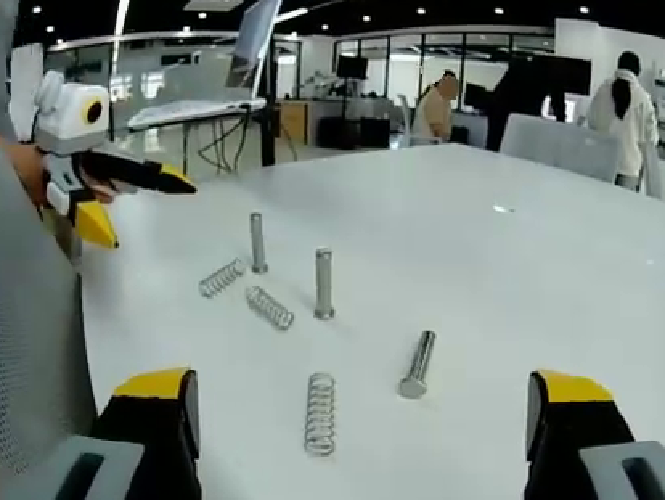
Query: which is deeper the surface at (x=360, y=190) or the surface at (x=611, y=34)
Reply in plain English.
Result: The surface at (x=611, y=34), I'd say.
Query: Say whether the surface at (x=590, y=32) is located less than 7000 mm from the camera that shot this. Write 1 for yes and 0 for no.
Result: 1
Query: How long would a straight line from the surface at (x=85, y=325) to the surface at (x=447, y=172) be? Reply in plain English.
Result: roughly 751 mm
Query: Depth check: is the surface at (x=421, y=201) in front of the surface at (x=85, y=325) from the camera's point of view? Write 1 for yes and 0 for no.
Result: 0
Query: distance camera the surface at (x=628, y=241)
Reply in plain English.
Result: Depth: 402 mm.
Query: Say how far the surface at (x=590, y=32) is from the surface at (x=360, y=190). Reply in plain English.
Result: Approximately 5117 mm.
